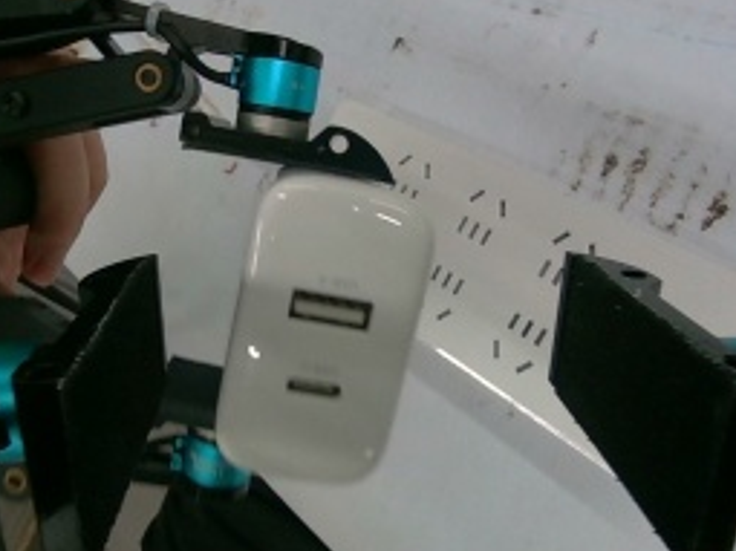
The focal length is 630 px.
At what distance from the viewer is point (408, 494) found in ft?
1.050

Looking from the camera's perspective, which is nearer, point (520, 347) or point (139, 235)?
point (520, 347)

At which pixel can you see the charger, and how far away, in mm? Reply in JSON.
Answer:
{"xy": [327, 333], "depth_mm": 76}

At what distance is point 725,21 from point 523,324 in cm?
14.8

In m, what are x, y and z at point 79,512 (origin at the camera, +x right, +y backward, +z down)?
(-0.041, -0.085, 0.034)

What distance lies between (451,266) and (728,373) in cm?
20.0

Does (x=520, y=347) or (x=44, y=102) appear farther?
(x=520, y=347)

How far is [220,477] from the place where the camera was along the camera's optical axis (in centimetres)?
13.4

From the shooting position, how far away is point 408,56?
0.346 metres

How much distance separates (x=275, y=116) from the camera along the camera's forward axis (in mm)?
92

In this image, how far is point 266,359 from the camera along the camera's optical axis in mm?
77

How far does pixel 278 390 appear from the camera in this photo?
0.077 metres

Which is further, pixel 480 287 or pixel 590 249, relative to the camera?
pixel 480 287

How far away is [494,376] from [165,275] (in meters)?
0.252

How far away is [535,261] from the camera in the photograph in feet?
0.889

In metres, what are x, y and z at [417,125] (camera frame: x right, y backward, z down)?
(0.025, -0.339, -0.080)

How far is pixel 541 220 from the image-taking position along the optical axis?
0.272m
